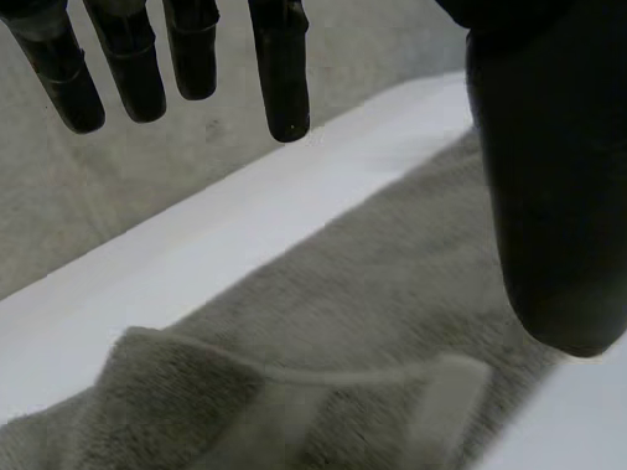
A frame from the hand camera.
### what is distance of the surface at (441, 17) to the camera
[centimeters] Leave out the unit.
106.3

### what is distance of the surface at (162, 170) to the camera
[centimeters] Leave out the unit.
67.0

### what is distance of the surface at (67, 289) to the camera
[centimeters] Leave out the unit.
50.1

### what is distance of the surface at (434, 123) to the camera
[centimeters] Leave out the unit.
61.0

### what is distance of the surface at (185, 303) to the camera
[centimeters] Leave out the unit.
37.0

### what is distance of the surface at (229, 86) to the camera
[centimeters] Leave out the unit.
73.0

